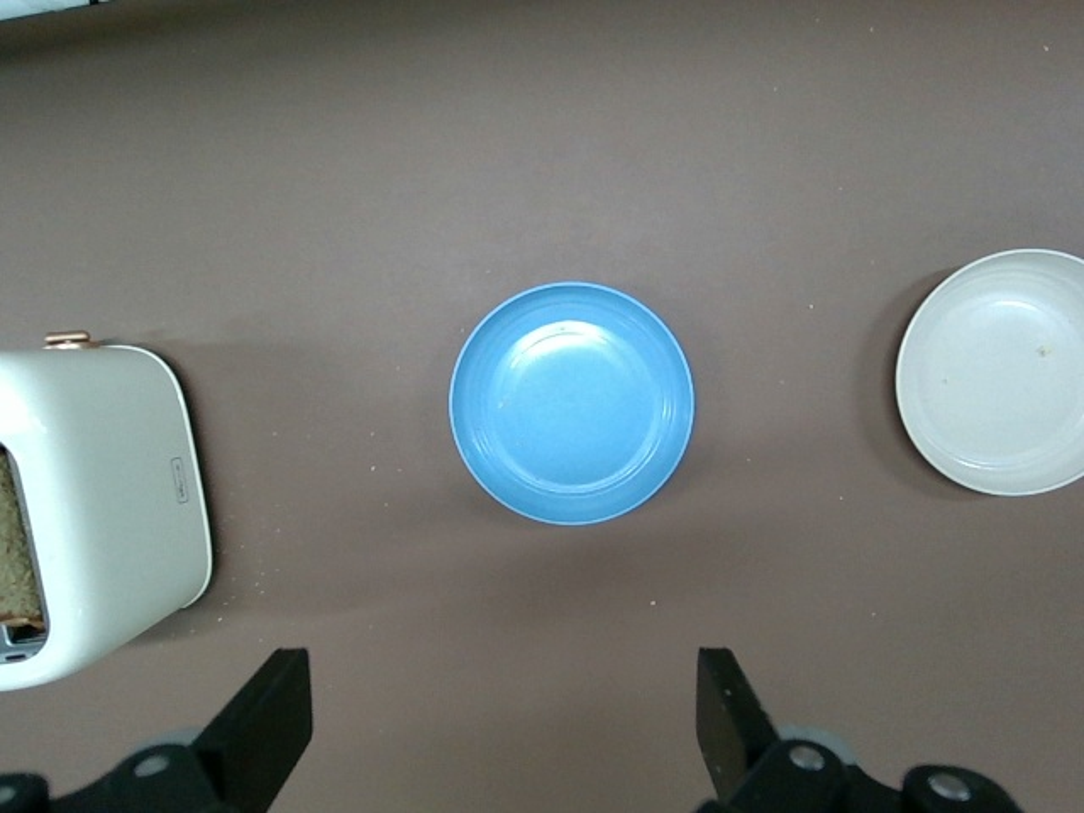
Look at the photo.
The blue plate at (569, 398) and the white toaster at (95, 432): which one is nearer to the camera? The white toaster
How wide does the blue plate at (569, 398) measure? 20.0 cm
